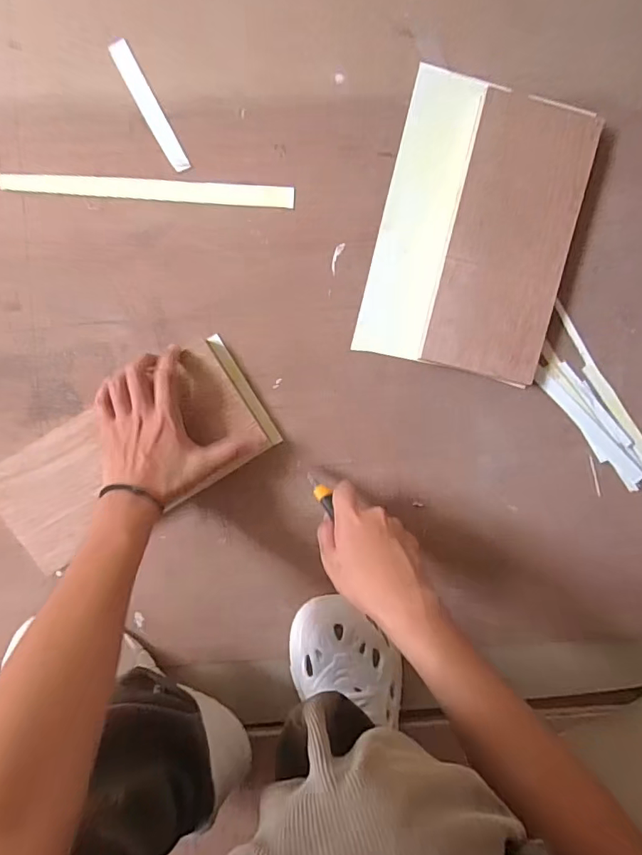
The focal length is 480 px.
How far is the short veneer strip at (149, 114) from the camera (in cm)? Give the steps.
Edges: (114, 41), (184, 172)
Real span ≈ 13.9 cm
Span in the image = sqrt((184 - 114)^2 + (172 - 41)^2) = 149 px
Depth = focal length * real span / span in the image = 480 * 13.9 / 149 = 44.8 cm
